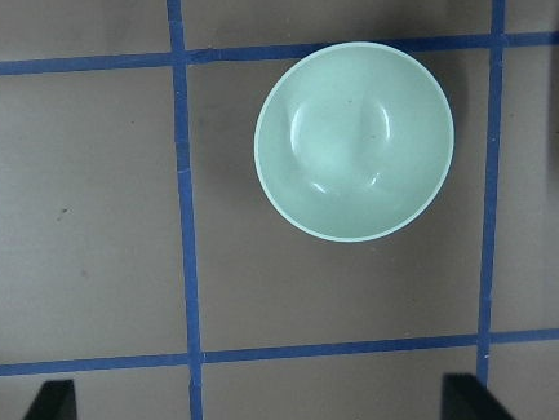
Q: I'm curious how wide the green bowl at (355, 131) is. Give it in inches. Digits only.
A: 5.3
Q: For this image, determine the depth of the green bowl at (355, 131). Give it in inches. Digits only.
A: 17.9
